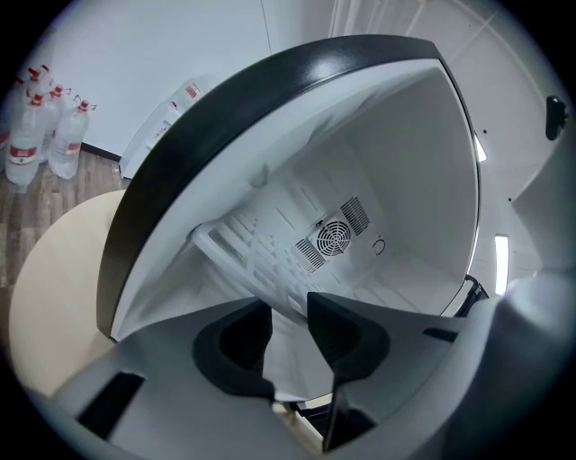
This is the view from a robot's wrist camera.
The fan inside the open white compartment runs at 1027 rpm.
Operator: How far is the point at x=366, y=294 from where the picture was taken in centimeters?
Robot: 31 cm
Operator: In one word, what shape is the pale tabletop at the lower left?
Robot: Round
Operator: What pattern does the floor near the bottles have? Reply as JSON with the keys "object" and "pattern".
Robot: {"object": "floor", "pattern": "wood grain"}
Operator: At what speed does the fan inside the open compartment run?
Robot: 1027 rpm
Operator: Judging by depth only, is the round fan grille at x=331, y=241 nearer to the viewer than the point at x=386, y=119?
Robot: no
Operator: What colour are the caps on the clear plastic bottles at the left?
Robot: The bottle caps are red.
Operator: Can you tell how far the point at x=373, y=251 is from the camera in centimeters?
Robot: 33 cm
